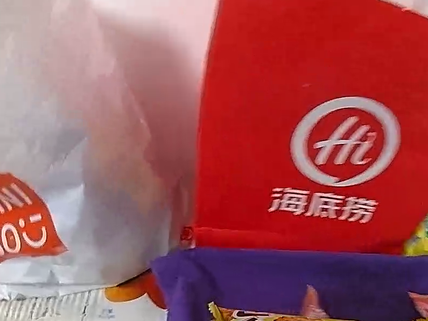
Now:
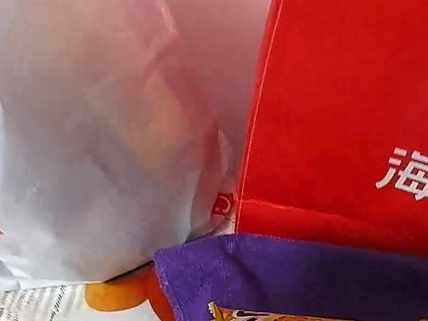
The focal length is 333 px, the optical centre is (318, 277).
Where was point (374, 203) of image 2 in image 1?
[273, 220]
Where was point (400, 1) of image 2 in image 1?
[256, 116]
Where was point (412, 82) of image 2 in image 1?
[273, 153]
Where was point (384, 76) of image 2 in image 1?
[258, 153]
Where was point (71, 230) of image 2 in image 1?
[106, 248]
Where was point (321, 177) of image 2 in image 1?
[238, 209]
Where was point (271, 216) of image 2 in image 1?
[215, 235]
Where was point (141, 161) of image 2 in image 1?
[142, 210]
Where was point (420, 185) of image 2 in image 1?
[295, 206]
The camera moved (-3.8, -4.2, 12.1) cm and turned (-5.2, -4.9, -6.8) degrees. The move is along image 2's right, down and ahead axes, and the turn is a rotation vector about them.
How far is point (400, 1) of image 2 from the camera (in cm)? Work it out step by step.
Same point in image 1: (256, 116)
Lens distortion: too large to triangulate
Estimated depth ~ 8.0 cm
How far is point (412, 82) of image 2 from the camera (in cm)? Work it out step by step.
Same point in image 1: (273, 153)
Lens distortion: too large to triangulate
Estimated depth ~ 11.0 cm
